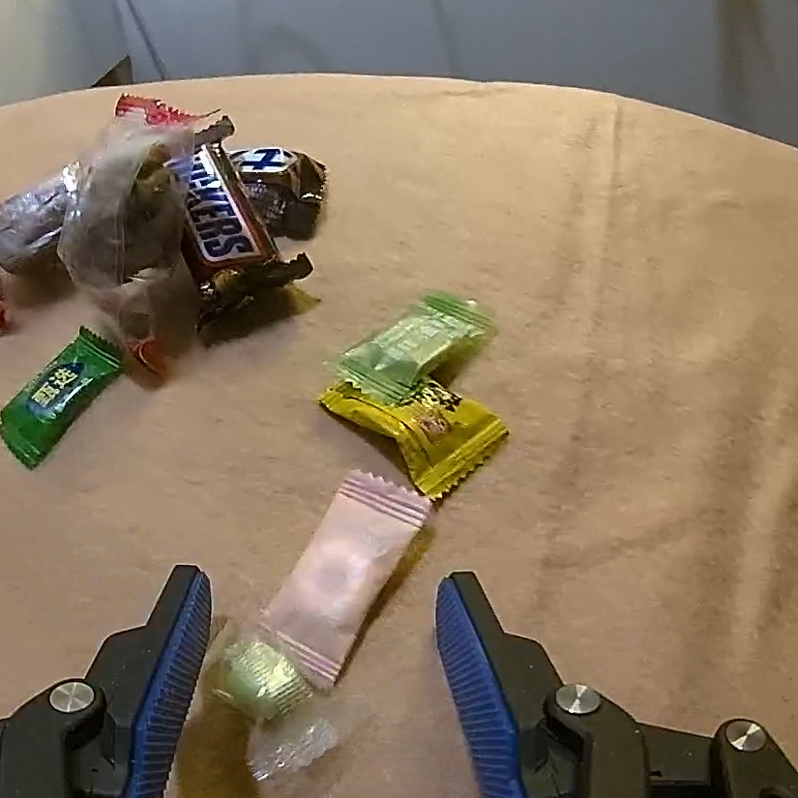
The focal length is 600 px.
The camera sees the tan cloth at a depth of 123mm.
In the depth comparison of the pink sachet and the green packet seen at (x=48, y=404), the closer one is the pink sachet.
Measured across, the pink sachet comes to 19mm.
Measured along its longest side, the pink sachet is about 47mm.
